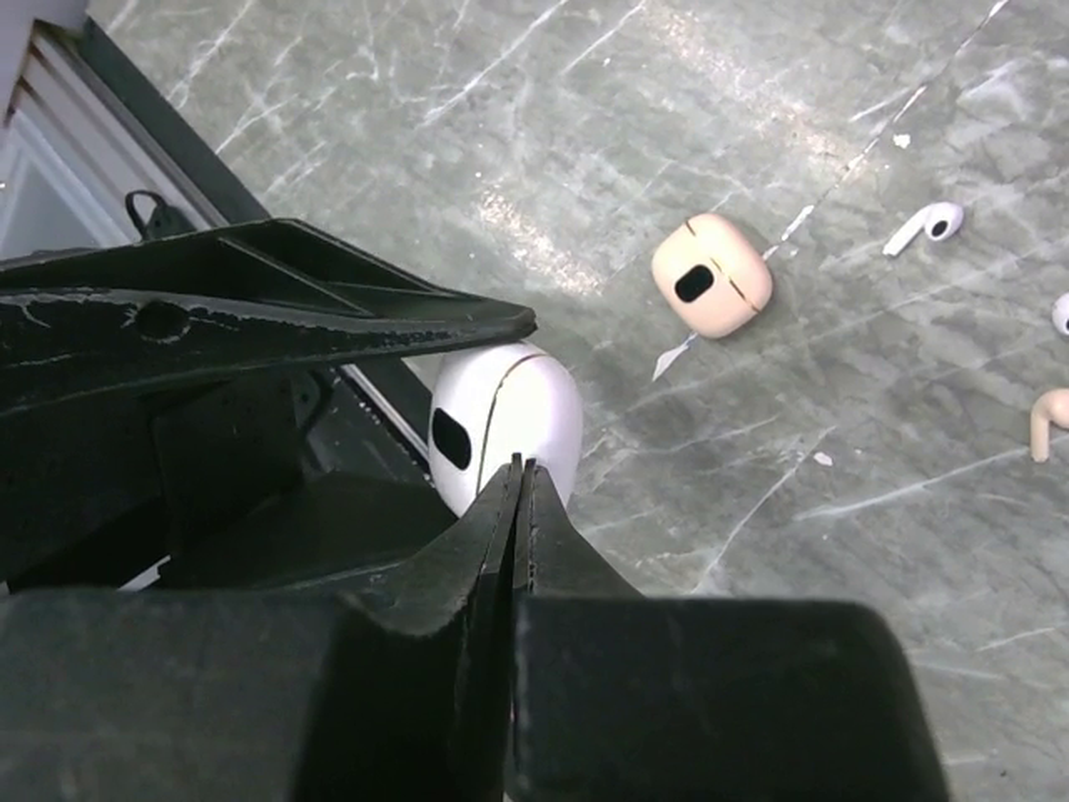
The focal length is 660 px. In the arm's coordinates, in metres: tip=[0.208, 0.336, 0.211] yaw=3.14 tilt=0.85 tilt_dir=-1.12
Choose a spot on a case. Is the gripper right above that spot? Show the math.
Case: pixel (500, 416)
Where the gripper would land: (722, 386)
Offset right in the picture ~ -0.007 m
Offset up in the picture ~ 0.014 m, after correcting for the viewing angle (in raw pixels, the point is below the landing spot)
Picture right, in the arm's axes = (cos(yaw), sin(yaw)) = (cos(3.14), sin(3.14)) = (-1.000, 0.002)
Picture up, in the arm's axes = (-sin(yaw), cos(yaw)) = (-0.002, -1.000)
Move = offset right * picture right + offset up * picture up = -0.007 * (-1.000, 0.002) + 0.014 * (-0.002, -1.000) = (0.007, -0.014) m
Goal = tip + move = (0.208, 0.336) + (0.007, -0.014) = (0.215, 0.322) m
Length of the move = sqrt(0.007**2 + (-0.014)**2) = 0.016 m
Lined up (within 0.02 m)? 0.016 < 0.02, so yes
